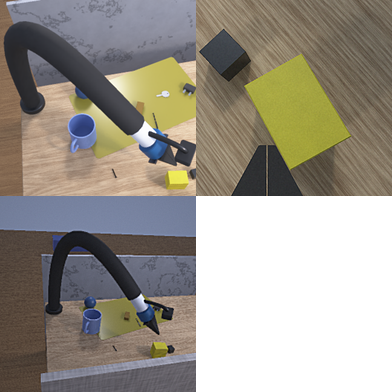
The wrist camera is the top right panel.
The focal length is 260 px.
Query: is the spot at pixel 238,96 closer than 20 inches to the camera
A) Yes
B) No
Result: A
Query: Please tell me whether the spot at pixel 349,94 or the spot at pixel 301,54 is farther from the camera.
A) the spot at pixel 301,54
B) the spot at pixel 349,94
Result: B
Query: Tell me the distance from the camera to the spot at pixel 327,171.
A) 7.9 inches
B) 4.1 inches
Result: A
